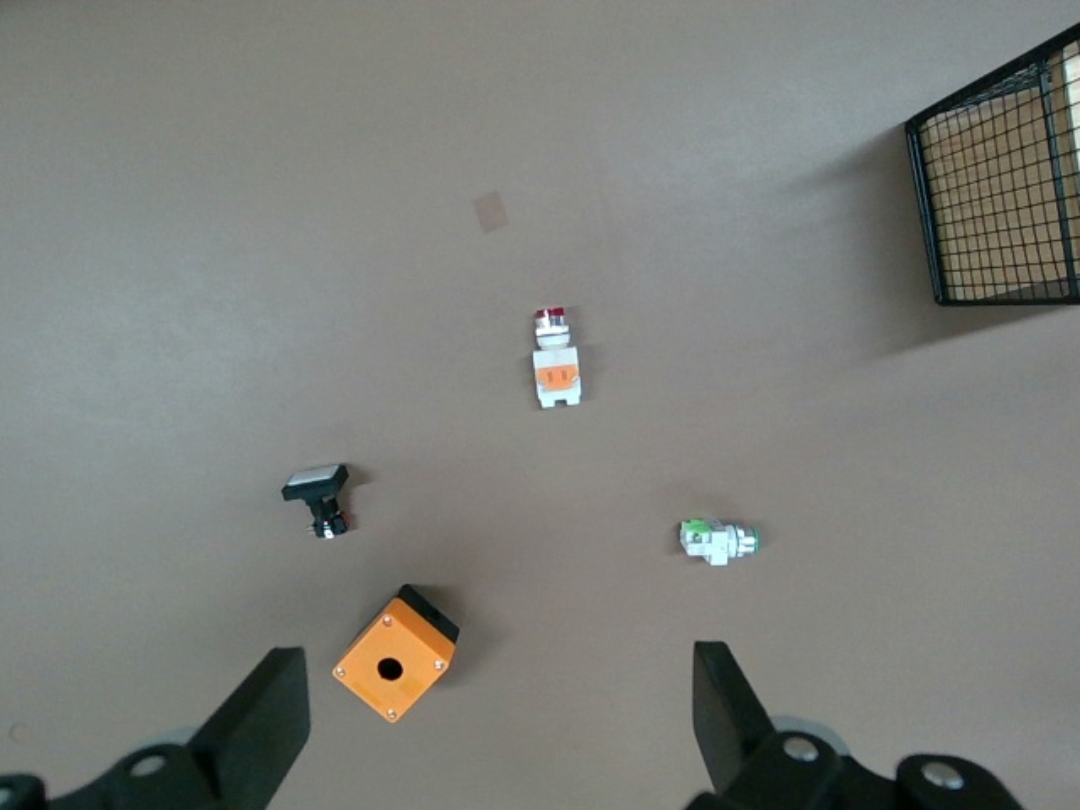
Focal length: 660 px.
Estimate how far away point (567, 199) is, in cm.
55.0
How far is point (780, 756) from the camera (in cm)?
10.3
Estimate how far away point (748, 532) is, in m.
0.575
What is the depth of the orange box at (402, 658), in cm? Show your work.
Physical span ≈ 7.3 cm
Edges: (368, 627), (431, 684)
Apparent span = √((431 − 368)² + (684 − 627)²) = 85 px
Depth = focal length × physical span ÷ apparent span = 660 × 7.3 ÷ 85 = 56.7 cm
